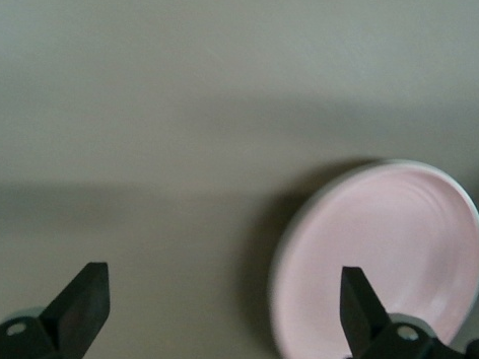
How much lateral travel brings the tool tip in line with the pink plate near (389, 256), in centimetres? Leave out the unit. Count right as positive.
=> 12.7
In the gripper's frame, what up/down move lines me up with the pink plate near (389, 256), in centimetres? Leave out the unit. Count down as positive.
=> 5.1
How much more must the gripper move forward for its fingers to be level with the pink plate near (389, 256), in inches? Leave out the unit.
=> 6.4
